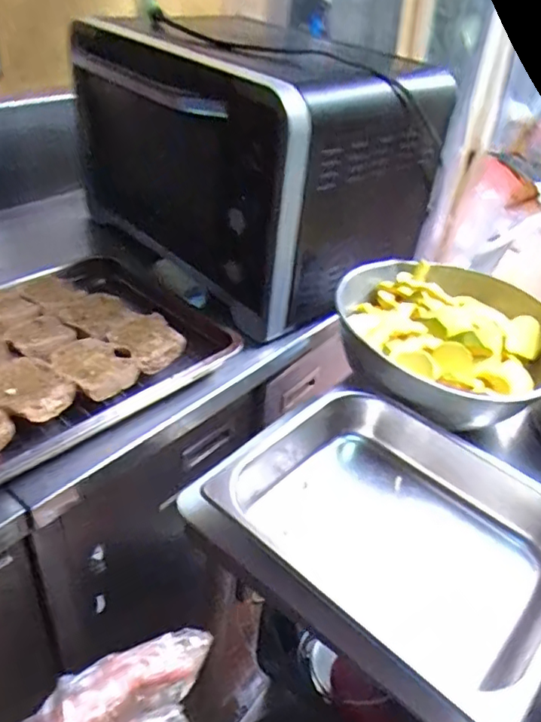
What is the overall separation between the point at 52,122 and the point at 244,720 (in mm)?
1180

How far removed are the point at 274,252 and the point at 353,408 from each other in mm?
237

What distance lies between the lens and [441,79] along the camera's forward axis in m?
0.823

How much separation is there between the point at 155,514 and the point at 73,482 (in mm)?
242

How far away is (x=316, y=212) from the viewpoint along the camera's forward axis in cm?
76.8

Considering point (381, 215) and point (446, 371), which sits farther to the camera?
point (381, 215)

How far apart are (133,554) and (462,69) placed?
856 mm

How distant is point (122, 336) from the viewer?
74.4 centimetres

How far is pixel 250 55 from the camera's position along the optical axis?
821 mm

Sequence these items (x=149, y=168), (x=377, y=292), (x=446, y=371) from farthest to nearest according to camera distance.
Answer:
1. (x=149, y=168)
2. (x=377, y=292)
3. (x=446, y=371)

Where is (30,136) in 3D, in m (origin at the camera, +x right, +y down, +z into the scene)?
(-0.432, -0.405, 1.033)

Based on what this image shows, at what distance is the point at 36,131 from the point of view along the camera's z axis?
3.396 ft

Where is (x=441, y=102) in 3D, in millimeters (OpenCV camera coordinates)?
(244, -368, 815)

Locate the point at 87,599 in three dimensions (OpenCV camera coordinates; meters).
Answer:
(-0.259, 0.338, 0.815)

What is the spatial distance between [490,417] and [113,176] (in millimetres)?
751

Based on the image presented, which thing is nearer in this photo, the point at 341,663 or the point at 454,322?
the point at 454,322

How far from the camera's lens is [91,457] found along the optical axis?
65.0cm

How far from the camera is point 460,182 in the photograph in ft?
2.905

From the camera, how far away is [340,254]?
34.12 inches

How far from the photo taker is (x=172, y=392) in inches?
28.81

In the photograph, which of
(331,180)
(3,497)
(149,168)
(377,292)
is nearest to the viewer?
(3,497)

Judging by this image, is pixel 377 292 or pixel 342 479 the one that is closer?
pixel 342 479

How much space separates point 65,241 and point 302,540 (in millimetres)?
822
